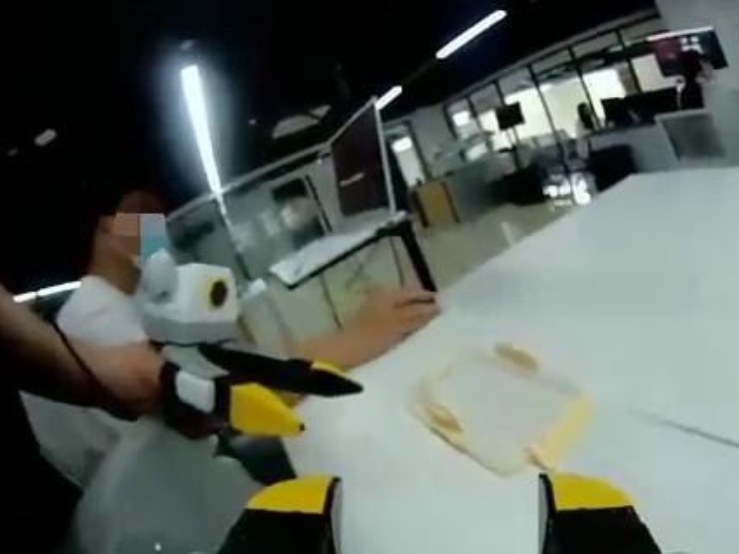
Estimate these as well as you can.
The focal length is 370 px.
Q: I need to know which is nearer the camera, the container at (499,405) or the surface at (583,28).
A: the container at (499,405)
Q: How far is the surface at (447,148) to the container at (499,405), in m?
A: 5.32 metres
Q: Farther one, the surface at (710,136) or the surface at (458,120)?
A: the surface at (458,120)
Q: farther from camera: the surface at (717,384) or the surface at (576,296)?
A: the surface at (576,296)
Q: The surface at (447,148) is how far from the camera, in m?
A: 5.13 metres
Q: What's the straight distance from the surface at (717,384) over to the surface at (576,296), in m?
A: 0.25 metres
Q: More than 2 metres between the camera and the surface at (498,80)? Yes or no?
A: yes
